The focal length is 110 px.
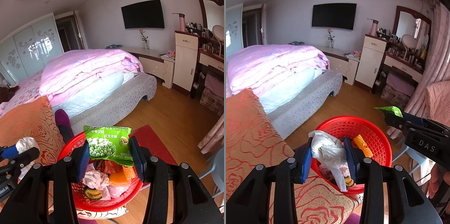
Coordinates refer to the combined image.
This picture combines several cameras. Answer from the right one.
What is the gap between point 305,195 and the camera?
0.358ft

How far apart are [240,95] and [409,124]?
41.8cm

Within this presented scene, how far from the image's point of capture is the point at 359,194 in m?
0.174

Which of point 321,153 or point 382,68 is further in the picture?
point 382,68

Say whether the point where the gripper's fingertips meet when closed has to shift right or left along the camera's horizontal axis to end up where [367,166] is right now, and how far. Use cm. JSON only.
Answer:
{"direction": "right", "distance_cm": 3.5}

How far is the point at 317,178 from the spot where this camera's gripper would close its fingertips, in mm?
63

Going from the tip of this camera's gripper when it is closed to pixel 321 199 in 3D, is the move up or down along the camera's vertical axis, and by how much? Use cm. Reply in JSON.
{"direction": "down", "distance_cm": 8.3}

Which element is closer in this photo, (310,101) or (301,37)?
(310,101)

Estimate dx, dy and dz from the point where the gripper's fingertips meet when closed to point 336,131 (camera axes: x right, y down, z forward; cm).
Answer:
(0.9, 2.0, 18.5)

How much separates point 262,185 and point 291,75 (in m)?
0.767

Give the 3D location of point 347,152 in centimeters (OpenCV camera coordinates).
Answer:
(1.0, 3.9, 9.7)

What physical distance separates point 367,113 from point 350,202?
42.84 inches

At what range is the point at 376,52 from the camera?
1.091m

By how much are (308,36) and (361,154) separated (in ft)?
8.271

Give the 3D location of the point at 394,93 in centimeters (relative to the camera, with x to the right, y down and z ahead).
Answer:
(77.8, -26.1, 130.5)

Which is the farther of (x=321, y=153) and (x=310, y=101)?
(x=310, y=101)

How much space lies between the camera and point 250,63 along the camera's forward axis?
461 mm

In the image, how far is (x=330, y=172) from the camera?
251 mm

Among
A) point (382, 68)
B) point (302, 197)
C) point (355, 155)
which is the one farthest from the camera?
point (382, 68)

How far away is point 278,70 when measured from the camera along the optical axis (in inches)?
22.98

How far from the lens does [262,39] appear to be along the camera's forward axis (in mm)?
2173

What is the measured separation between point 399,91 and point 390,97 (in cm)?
15.7

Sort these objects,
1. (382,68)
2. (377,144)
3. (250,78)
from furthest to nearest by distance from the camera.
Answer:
(382,68) > (250,78) > (377,144)

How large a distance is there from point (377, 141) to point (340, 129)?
0.116 m

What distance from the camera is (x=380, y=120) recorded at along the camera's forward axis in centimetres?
110.2

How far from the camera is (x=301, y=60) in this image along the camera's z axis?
717 mm

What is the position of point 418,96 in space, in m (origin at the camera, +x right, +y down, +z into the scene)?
(0.588, -0.116, 0.605)
